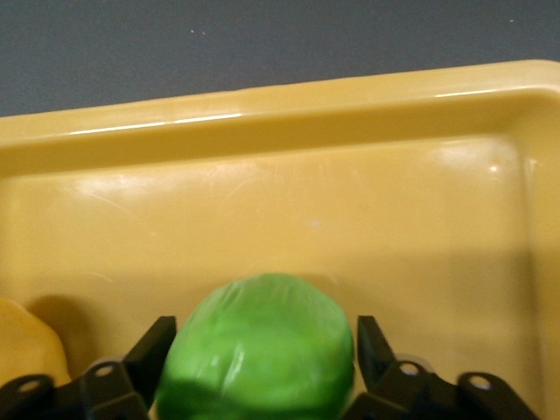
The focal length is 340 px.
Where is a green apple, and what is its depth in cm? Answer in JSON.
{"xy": [258, 349], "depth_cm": 10.8}
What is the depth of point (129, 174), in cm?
17.8
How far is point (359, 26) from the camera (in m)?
0.170
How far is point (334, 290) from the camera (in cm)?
17.0
